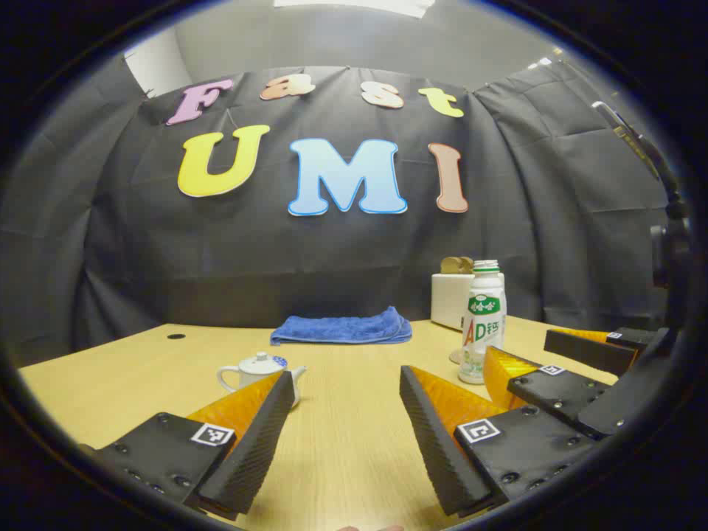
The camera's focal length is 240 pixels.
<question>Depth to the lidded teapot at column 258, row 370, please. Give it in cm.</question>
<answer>~24.9 cm</answer>
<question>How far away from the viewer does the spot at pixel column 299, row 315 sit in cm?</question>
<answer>~69.5 cm</answer>
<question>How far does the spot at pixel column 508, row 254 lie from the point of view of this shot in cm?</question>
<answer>~78.8 cm</answer>
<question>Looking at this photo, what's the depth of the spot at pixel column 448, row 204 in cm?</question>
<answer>~77.5 cm</answer>
